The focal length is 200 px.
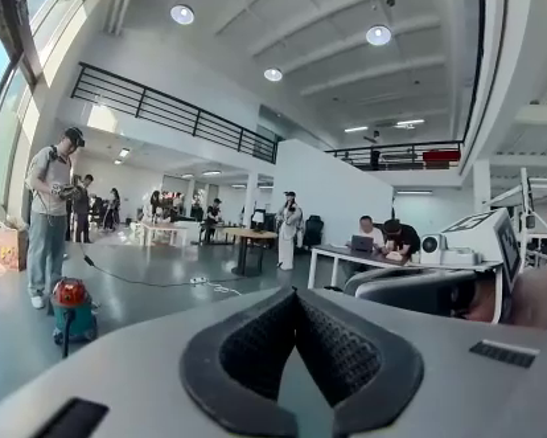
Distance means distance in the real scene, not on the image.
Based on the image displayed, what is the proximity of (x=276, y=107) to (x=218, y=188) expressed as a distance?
387.6 cm

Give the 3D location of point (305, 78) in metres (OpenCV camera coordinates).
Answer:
(1.171, -5.319, 6.383)

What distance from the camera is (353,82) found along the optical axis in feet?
19.533

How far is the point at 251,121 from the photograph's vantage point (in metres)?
6.308

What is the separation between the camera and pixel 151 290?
2410 mm

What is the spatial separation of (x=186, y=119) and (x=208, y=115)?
693mm

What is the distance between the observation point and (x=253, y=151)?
21.516 feet

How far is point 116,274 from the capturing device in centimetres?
261.3

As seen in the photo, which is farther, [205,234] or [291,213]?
[205,234]

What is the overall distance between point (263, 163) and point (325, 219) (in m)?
2.952

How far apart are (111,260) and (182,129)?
3604 mm

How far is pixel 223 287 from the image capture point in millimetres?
2929

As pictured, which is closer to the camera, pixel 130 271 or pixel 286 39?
pixel 130 271

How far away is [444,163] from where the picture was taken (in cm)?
465.0

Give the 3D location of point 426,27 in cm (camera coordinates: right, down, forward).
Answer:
(386.8, -480.7, 280.2)

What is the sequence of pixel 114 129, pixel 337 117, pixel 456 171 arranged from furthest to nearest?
pixel 337 117, pixel 456 171, pixel 114 129

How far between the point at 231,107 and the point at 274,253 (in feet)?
15.271

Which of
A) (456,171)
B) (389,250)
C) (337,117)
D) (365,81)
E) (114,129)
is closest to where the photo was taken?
(389,250)

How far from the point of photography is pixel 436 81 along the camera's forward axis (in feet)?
14.967

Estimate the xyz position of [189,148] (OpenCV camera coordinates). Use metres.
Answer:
(-2.250, -1.801, 4.892)

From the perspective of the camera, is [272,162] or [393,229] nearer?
[393,229]

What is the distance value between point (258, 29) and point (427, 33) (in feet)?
16.002

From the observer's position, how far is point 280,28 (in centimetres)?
421.0
